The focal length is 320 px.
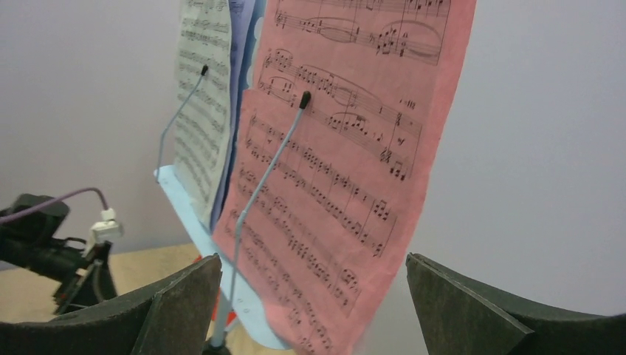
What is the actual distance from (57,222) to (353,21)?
1.903 feet

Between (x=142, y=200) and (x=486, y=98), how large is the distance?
0.90m

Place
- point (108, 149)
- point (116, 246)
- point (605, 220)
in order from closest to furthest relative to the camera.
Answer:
1. point (605, 220)
2. point (108, 149)
3. point (116, 246)

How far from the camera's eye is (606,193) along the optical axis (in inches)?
15.50

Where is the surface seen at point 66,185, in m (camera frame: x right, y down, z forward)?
(-0.634, 0.010, 0.794)

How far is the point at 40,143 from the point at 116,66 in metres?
0.25

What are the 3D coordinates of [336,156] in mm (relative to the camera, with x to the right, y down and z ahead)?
(12, -17, 218)

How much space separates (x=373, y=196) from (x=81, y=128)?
0.83 metres

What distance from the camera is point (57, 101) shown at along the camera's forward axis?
707mm

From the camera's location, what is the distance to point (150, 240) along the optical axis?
0.99 meters

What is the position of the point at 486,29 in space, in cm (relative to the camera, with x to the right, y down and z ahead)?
(25.8, -23.3, 48.7)

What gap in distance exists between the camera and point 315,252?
235 mm

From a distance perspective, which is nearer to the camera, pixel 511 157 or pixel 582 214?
pixel 582 214

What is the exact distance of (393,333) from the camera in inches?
26.53

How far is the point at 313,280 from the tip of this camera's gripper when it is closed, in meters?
0.10

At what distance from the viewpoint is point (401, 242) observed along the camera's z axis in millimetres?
177

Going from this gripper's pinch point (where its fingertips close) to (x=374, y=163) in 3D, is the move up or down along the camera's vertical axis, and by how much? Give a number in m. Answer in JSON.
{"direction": "up", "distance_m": 0.047}

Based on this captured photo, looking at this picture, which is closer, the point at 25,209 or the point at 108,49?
the point at 25,209

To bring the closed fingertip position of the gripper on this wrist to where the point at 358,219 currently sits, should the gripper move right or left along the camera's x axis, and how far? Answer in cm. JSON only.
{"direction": "right", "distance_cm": 2.7}

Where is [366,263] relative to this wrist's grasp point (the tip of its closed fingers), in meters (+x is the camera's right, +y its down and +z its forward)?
(0.032, 0.014, 0.050)

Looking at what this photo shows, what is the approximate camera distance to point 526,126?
46.0 centimetres

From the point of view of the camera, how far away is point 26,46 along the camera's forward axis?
64.0 cm

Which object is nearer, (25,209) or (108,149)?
(25,209)

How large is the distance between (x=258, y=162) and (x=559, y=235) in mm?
423

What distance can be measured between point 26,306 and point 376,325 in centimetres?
79.8

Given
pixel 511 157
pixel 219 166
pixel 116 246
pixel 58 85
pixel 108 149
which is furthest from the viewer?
pixel 116 246

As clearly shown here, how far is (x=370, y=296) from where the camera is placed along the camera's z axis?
0.19 meters
